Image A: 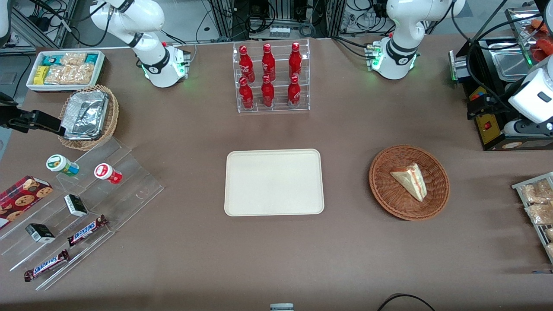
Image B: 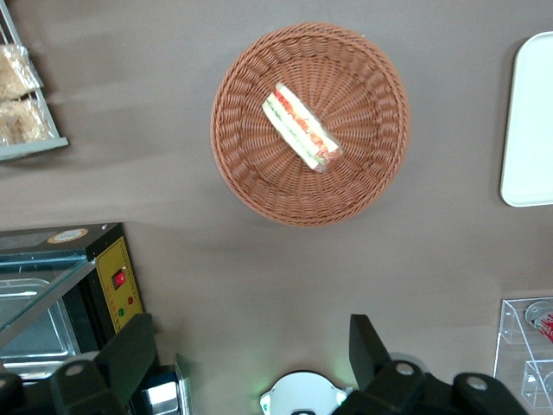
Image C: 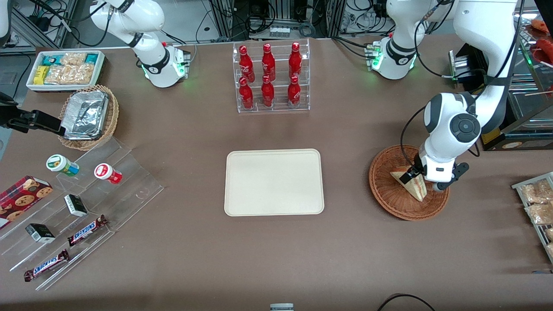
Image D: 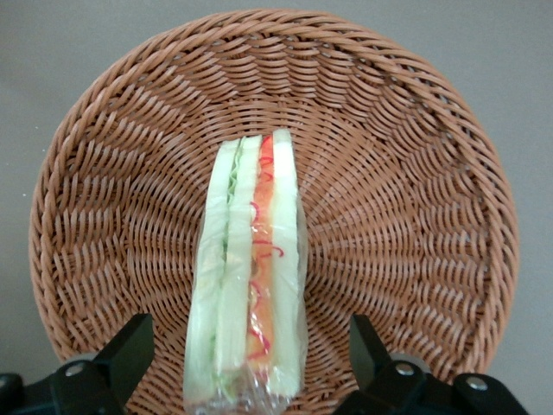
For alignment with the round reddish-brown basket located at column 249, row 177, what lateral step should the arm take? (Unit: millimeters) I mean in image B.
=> 33 mm left, roughly.
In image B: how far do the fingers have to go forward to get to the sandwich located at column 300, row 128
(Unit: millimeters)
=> I'd say 316 mm.
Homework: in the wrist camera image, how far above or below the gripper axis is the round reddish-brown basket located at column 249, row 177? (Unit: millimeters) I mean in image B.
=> Jog 43 mm up.
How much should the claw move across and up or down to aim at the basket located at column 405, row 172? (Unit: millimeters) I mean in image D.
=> I'd say 99 mm right and 67 mm up.
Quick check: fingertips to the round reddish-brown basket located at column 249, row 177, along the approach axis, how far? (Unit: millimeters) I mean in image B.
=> 407 mm more.
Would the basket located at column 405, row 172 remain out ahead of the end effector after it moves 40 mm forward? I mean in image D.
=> yes
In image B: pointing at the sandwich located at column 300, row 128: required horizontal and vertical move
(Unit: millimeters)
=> Shift 44 mm right and 115 mm up.
